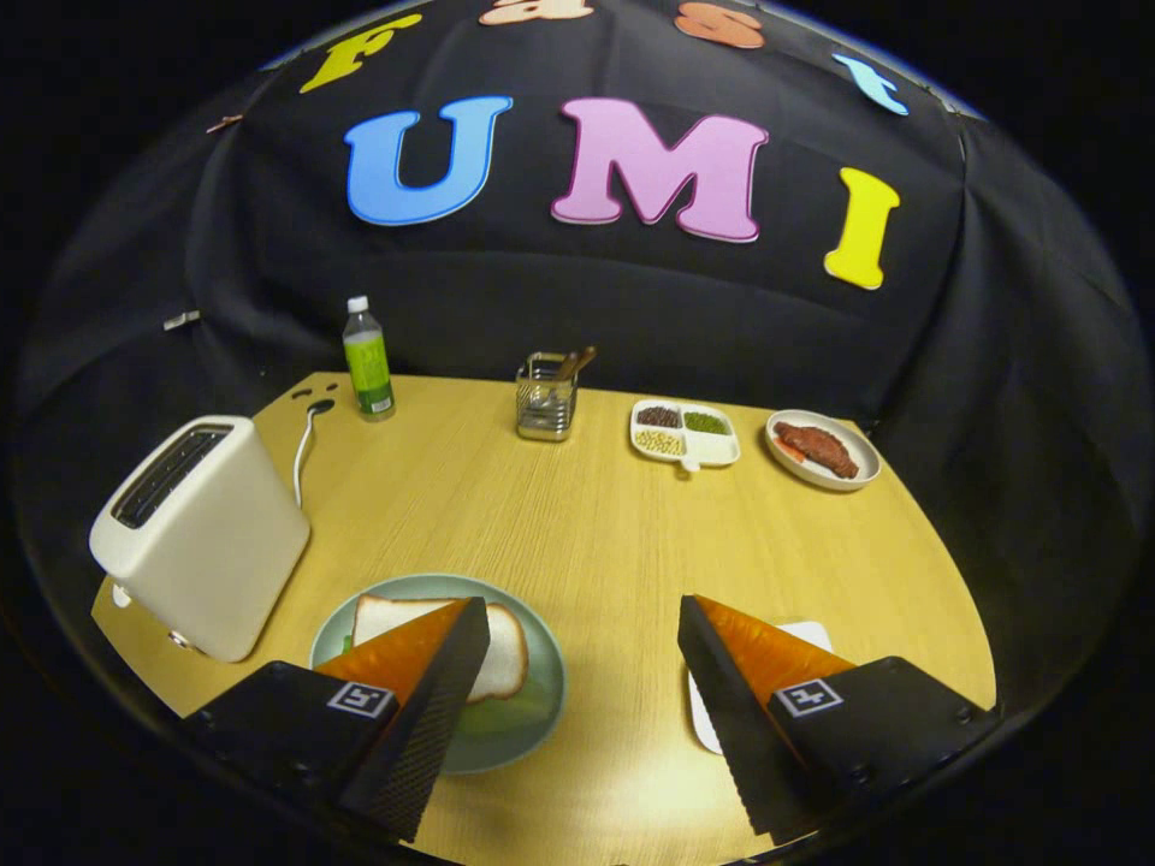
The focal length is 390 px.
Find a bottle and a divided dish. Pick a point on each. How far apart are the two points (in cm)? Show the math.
Bottle: pixel (368, 361), depth ~ 51.7 cm
Divided dish: pixel (687, 433), depth ~ 56.0 cm
Gap in the image plane ~ 49.4 cm
Depth gap = 56.0 - 51.7 = 4.3 cm
Total distance = sqrt(gap in the image plane**2 + depth gap**2) = sqrt(49.4**2 + 4.3**2) = 49.6 cm
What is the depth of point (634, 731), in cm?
22.2
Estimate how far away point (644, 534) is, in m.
0.411
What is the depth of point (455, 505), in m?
0.430
